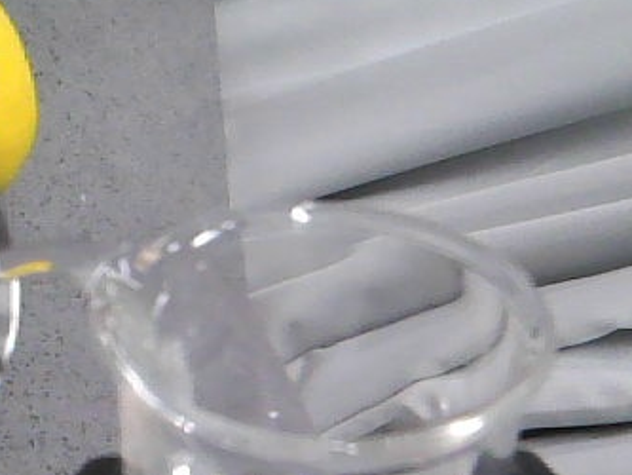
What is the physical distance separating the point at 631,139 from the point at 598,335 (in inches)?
5.91

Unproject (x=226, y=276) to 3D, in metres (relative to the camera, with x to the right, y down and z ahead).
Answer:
(-0.021, 0.009, 0.221)

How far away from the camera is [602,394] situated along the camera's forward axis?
1.780ft

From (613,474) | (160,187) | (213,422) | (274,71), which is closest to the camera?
(213,422)

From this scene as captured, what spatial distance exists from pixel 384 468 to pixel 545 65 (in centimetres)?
56.9

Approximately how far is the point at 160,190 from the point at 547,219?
0.247 meters

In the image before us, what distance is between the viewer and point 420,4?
71.5 cm

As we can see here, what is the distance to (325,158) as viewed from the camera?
67.9 cm

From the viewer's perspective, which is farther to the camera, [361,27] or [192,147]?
[361,27]

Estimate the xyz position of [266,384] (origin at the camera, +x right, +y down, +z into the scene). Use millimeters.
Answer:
(-11, 32, 198)

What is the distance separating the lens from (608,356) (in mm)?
555

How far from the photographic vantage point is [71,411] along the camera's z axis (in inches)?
17.54

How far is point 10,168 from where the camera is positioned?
324 mm

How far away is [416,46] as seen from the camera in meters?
0.687

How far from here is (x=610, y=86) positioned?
0.629 metres

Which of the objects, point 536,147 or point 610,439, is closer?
point 610,439

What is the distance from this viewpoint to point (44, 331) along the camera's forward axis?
439 millimetres

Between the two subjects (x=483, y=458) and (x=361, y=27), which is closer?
(x=483, y=458)

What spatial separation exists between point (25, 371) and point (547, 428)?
319 millimetres

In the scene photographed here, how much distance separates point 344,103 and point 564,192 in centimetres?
17.9

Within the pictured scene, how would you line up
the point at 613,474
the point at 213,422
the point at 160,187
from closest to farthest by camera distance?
the point at 213,422 < the point at 613,474 < the point at 160,187

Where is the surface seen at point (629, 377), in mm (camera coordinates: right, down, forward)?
(184, 82, 544)

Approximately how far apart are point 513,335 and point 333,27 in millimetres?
304
